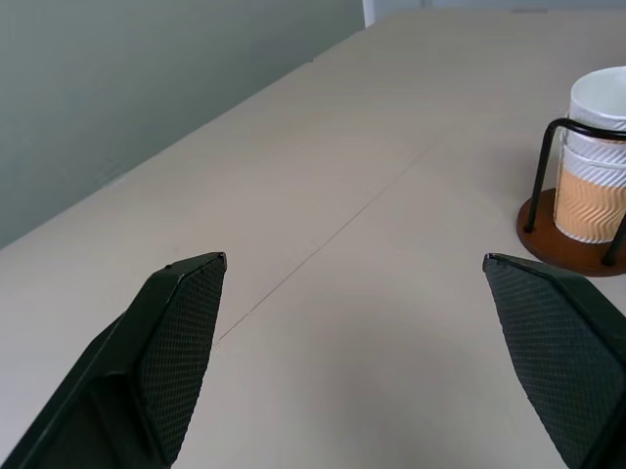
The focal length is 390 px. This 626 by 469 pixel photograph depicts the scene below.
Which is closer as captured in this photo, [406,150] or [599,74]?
[599,74]

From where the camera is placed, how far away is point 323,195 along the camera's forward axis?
1.560ft

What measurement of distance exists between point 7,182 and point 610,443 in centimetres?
77.7

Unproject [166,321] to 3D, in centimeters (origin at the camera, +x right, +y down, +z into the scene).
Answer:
(-2.6, 1.5, 6.6)

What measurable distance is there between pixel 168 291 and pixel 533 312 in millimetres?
74

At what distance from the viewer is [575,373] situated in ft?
0.221

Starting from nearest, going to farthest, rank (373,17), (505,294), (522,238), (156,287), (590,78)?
(156,287), (505,294), (590,78), (522,238), (373,17)

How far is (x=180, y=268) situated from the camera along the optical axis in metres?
0.083

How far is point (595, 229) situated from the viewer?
308 millimetres

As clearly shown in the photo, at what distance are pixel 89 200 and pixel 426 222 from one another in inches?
22.51

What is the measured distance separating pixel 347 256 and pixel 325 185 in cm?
12.7

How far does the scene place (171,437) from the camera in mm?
69

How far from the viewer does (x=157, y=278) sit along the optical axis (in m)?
0.076

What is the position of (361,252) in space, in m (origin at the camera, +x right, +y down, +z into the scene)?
(0.049, 0.017, 0.396)

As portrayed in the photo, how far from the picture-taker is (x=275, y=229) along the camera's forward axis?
459mm

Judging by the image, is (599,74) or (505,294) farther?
(599,74)

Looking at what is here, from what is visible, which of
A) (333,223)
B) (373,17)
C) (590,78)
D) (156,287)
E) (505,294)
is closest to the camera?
(156,287)

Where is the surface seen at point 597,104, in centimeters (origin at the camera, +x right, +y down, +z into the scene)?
(20.6, -9.7, 27.5)

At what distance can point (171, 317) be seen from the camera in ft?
0.225

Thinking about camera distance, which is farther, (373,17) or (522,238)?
(373,17)

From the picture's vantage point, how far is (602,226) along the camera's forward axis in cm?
30.2

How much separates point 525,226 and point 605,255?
64 millimetres
